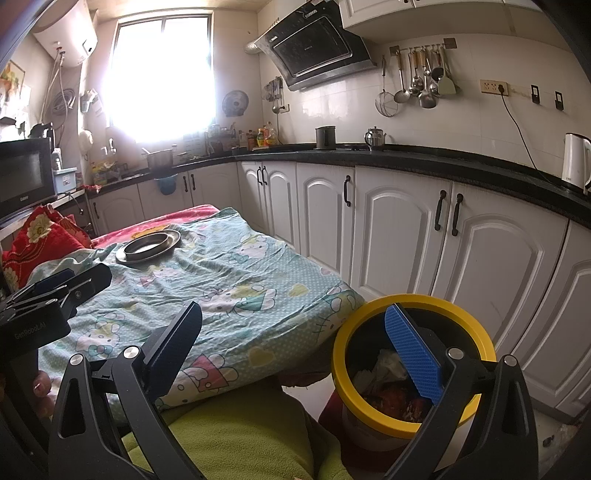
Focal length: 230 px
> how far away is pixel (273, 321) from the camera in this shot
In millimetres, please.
approx. 294 millimetres
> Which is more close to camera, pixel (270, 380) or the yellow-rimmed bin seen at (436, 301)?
pixel (270, 380)
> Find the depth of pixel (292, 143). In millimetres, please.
approx. 2007 millimetres
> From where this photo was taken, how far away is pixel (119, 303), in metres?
approx. 0.316 metres
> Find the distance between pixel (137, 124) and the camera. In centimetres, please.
approx. 156.8 centimetres
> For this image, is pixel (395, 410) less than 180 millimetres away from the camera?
no
